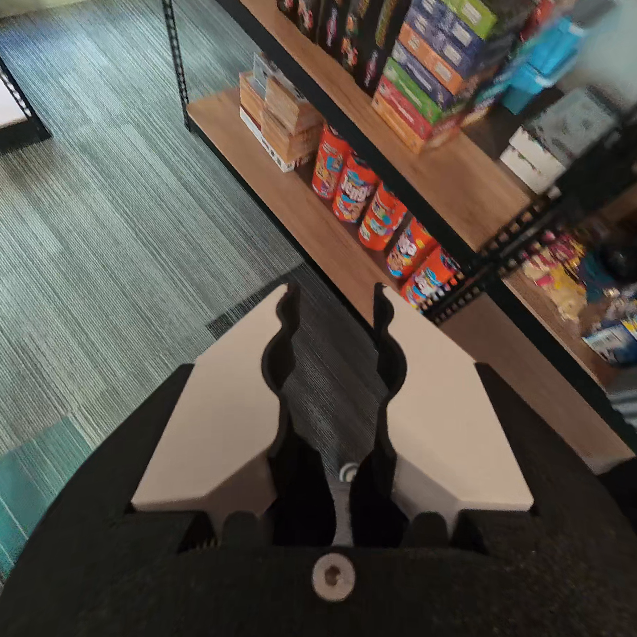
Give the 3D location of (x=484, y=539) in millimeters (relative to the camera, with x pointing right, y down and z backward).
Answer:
(27, 36, -56)

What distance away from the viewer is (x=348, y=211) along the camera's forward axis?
4.388 ft

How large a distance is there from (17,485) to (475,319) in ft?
5.011

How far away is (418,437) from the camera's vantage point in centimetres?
7.3

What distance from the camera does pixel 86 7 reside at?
167.0cm

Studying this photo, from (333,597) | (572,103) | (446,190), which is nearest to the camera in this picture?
(333,597)

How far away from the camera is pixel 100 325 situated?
120.1 cm

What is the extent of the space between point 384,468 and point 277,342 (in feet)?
0.155

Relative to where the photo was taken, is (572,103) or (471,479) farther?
(572,103)

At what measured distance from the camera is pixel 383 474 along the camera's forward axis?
7.4cm

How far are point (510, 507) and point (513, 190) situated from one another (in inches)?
35.46

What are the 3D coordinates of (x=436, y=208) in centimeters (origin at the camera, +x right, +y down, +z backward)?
(25.0, -22.6, -73.8)

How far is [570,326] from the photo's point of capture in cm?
68.5

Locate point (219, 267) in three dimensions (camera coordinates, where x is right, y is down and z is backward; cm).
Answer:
(-35.3, -18.2, -134.5)

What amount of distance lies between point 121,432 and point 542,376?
1.535 meters

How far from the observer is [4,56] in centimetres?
150.4

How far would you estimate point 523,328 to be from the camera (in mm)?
727

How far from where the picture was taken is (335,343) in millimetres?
1317

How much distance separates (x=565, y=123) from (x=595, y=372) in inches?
21.71

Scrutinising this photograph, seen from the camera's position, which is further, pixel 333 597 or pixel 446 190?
pixel 446 190

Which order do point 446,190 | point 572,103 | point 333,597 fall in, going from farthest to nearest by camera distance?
point 572,103
point 446,190
point 333,597
